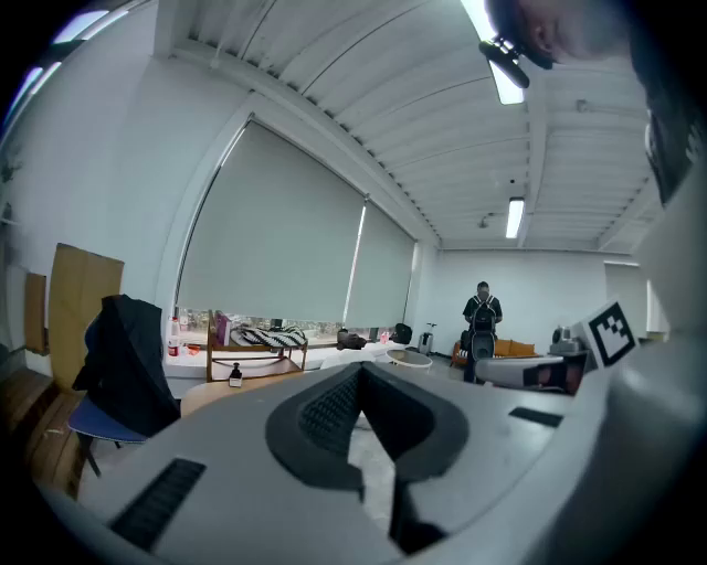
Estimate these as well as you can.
* **depth reading for the spot at pixel (467, 349) (m):** 2.77
* **range to the spot at pixel (460, 312) (m):** 3.48
* **the spot at pixel (432, 305) z-depth (m):** 3.93
* **depth at the spot at pixel (297, 223) (m):** 1.59
* **the spot at pixel (399, 308) camera depth (m):** 3.16
